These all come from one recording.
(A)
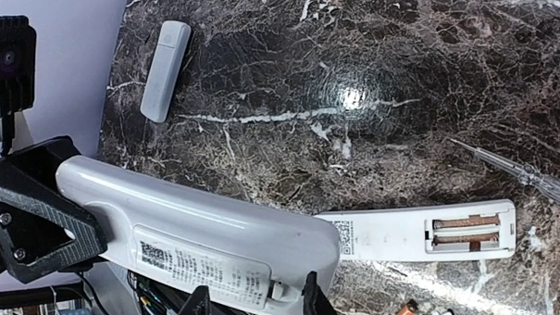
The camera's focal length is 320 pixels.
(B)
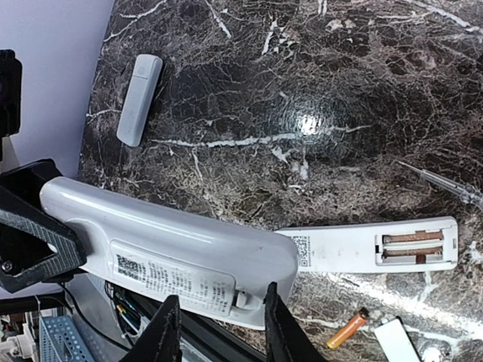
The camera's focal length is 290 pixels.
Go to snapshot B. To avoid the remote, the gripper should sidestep right.
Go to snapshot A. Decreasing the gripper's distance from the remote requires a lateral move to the left.
